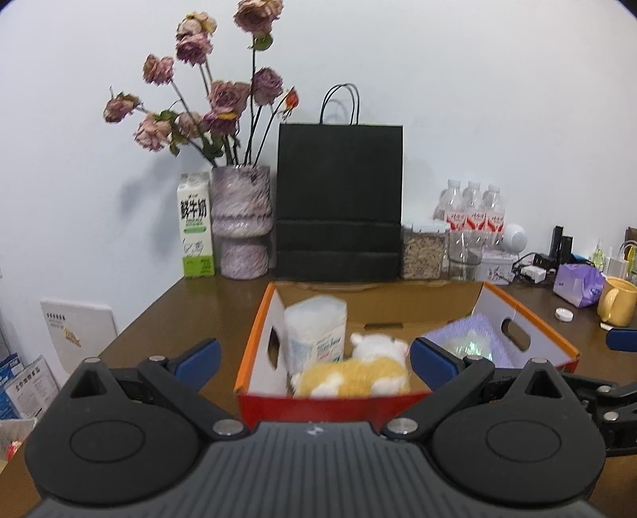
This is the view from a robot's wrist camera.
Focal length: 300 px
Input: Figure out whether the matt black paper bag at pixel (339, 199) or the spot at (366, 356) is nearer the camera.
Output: spot at (366, 356)
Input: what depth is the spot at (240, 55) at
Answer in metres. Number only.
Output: 0.578
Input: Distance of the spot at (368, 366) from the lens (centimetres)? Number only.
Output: 24.9
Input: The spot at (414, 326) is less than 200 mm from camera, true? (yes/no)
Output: No
